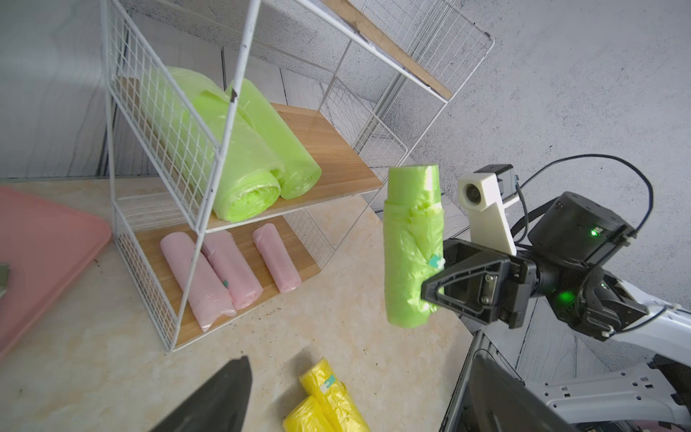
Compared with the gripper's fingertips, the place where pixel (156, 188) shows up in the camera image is higher.
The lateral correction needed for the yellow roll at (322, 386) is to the left.
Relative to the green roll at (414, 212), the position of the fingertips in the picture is lower.
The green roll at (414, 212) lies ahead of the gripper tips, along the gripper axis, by 0.109 meters.
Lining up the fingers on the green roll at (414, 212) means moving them 0.046 meters to the right and 0.015 meters up.
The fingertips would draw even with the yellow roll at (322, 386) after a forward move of 0.162 meters.
